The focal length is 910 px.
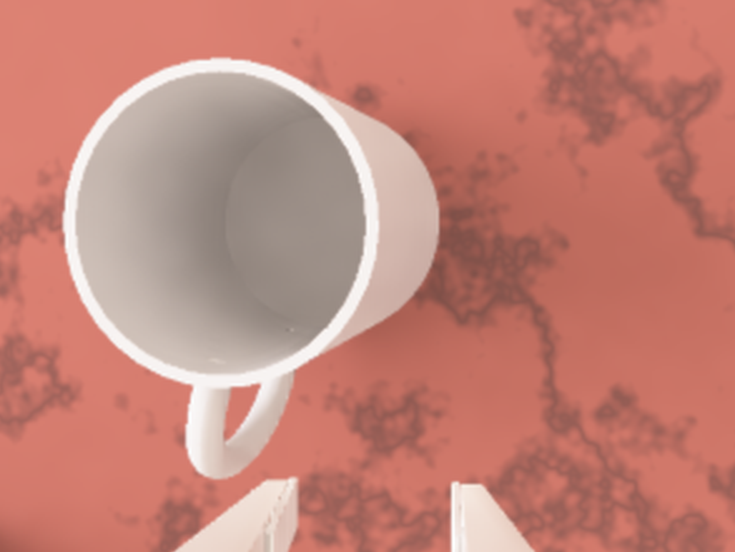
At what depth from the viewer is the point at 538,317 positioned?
1.045 feet

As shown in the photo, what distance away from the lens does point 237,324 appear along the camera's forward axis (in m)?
0.30

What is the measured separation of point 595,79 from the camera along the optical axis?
309 mm

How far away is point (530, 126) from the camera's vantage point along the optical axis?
31.5 centimetres

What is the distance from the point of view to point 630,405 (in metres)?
0.31

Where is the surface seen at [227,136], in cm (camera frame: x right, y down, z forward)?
(-4.6, -4.6, 30.2)

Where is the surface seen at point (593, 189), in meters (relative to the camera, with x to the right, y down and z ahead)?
(0.079, -0.030, 0.311)

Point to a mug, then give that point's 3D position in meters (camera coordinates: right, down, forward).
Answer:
[242, 237], at (-0.045, -0.014, 0.336)

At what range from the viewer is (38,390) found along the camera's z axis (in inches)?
14.24

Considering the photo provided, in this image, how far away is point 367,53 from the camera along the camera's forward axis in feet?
1.07

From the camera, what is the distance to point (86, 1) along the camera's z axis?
348 mm
